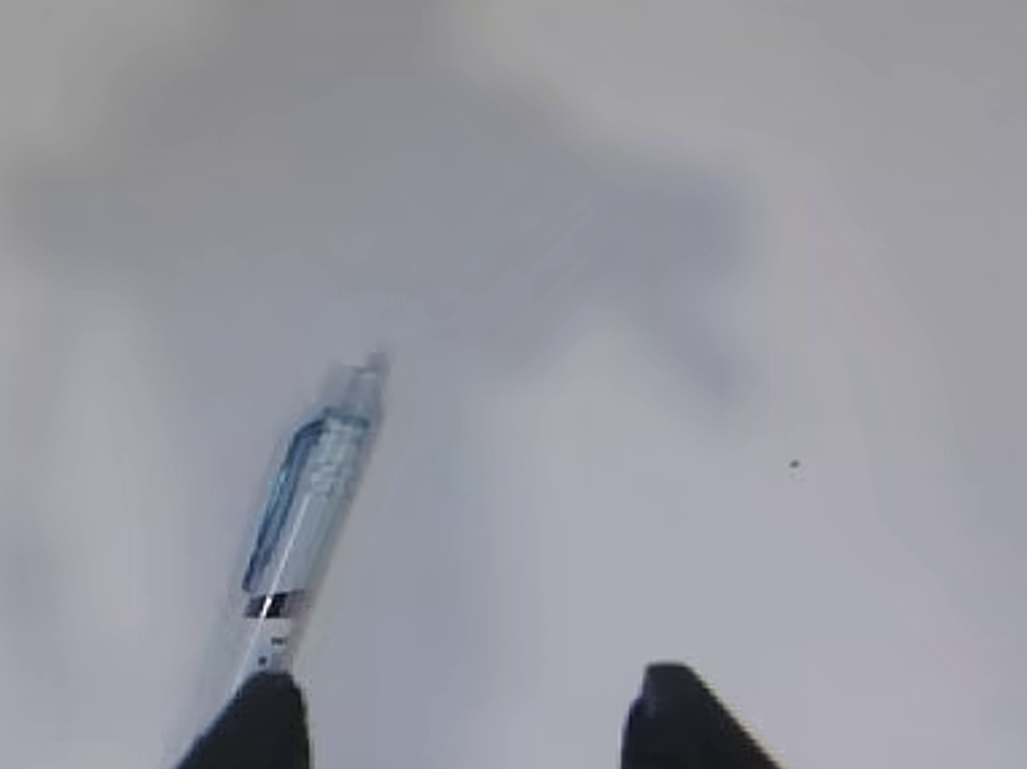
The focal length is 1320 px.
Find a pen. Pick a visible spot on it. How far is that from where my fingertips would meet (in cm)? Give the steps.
Where the fingertips would meet: pixel (455, 708), depth ≈ 12.1 cm
Pen: pixel (321, 466), depth ≈ 30.2 cm
Forward = object depth − fingertip depth = 30.2 − 12.1 = 18.1 cm
Right of the fingertips ≈ -3.3 cm
Down from the fingertips ≈ -1.7 cm
Total distance = √(forward² + right² + down²) = √(18.1² + (-3.3)² + (-1.7)²) = 18.5 cm
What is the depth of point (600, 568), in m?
0.30
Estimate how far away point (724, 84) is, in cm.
29.8
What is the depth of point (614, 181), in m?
0.30
